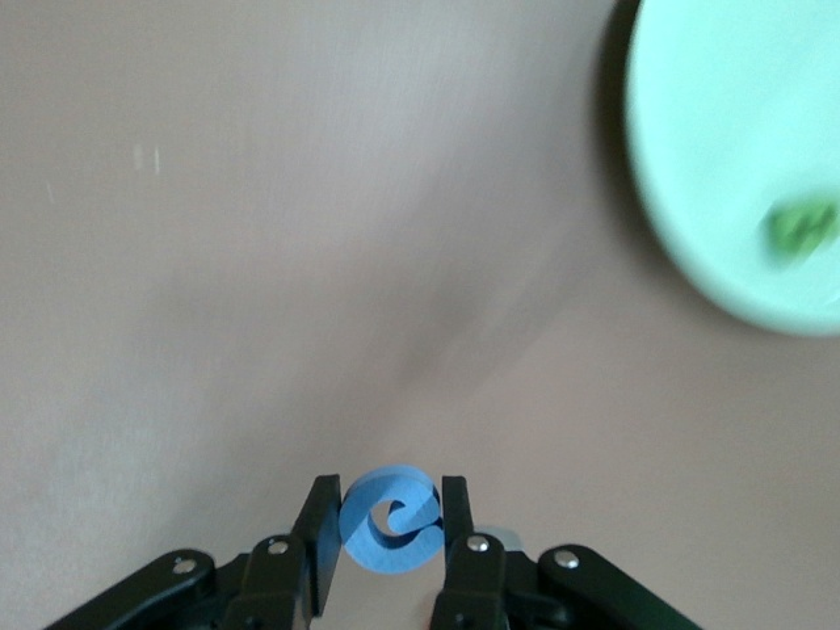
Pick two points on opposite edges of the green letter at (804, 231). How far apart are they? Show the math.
Actual size ≈ 2.5 cm
Endpoints: (794, 199), (811, 253)
Apparent size = √((811 - 794)² + (253 - 199)²) = 57 px
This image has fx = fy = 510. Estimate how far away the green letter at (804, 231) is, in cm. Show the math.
Depth = focal length · actual size / apparent size = 510 · 2.5 / 57 = 22.4 cm
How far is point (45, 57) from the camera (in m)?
0.182
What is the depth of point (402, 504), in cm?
14.7
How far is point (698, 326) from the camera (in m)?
0.236
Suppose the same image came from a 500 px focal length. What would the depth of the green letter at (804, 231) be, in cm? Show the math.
Depth = focal length · actual size / apparent size = 500 · 2.5 / 57 = 21.9 cm
